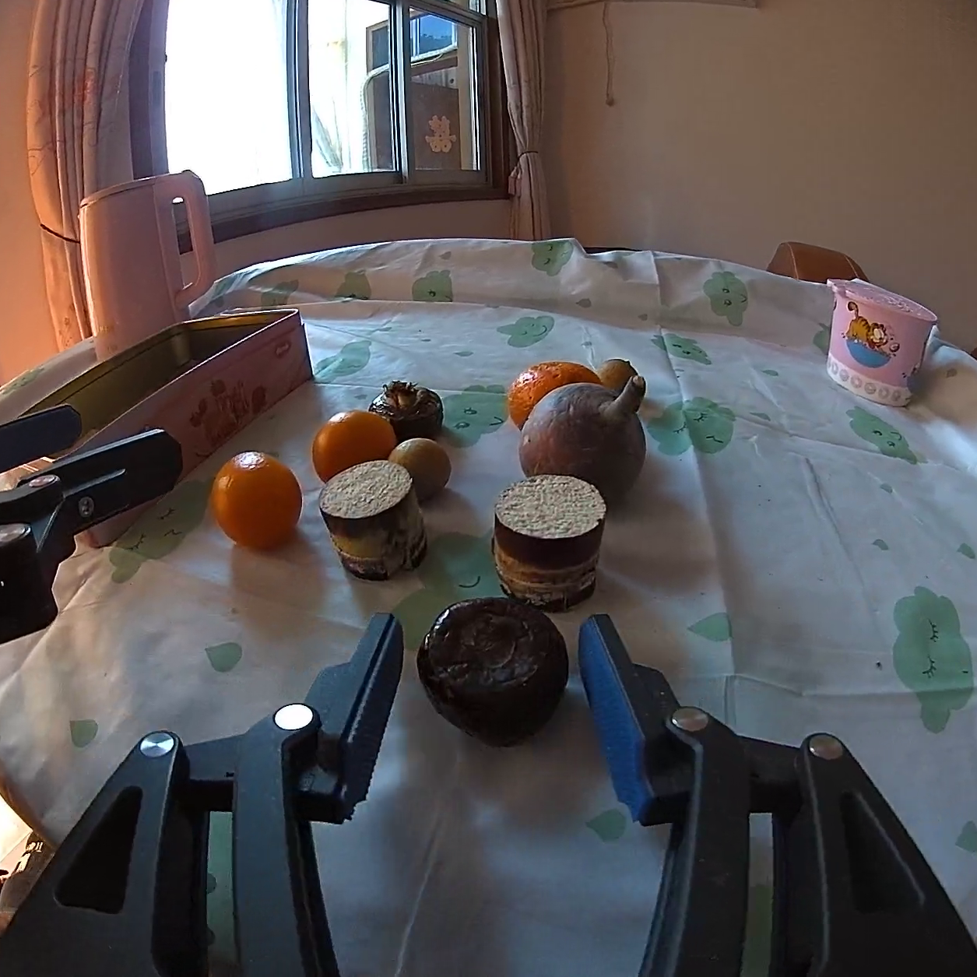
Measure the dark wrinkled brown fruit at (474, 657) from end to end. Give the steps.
Actual size: about 3.5 cm
Edges: (427, 634), (559, 700)
Apparent size = sqrt((559 - 427)^2 + (700 - 634)^2) = 148 px
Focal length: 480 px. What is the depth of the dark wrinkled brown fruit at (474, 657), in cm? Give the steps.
Distance from the camera = focal length * actual size / apparent size = 480 * 3.5 / 148 = 11.4 cm
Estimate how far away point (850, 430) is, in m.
0.24
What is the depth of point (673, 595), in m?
0.14
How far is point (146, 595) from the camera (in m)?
0.14
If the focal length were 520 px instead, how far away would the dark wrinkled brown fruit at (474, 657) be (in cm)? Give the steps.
Distance from the camera = focal length * actual size / apparent size = 520 * 3.5 / 148 = 12.3 cm
